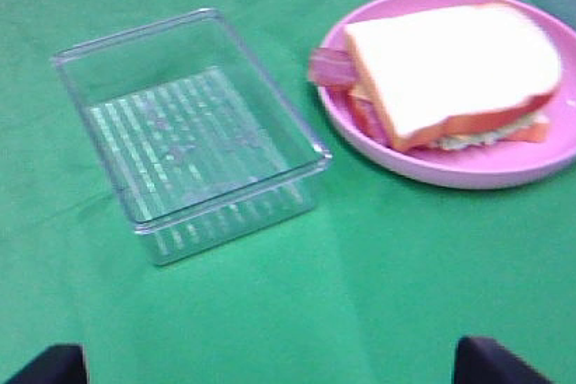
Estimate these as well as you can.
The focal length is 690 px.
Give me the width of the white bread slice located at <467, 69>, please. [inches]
5.3 in.
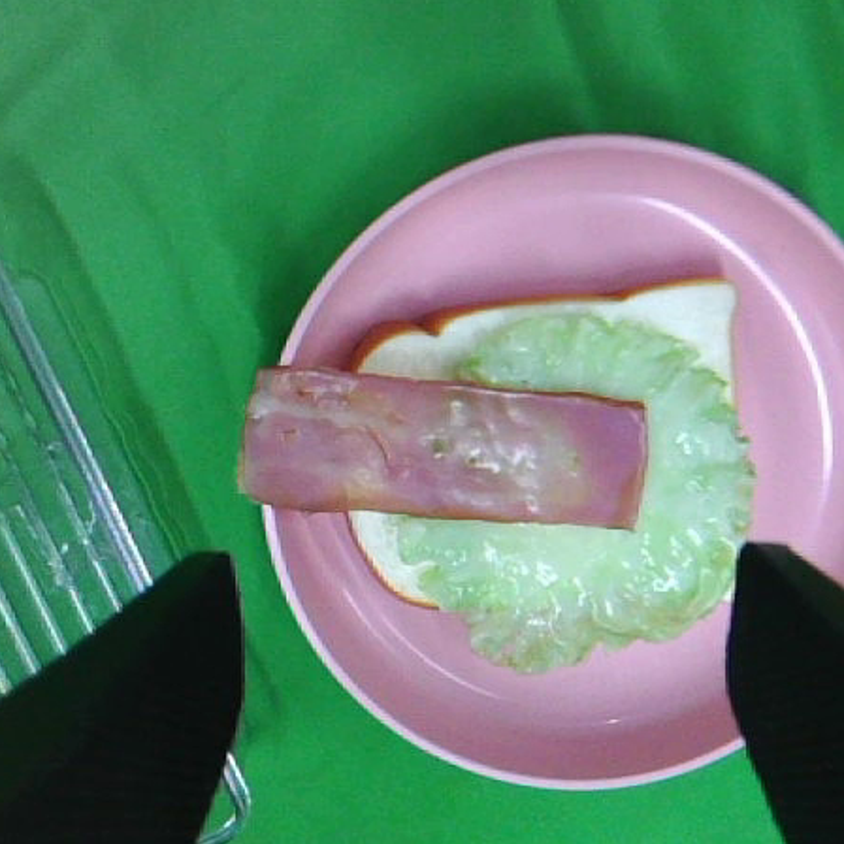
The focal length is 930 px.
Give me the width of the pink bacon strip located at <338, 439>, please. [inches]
1.7 in.
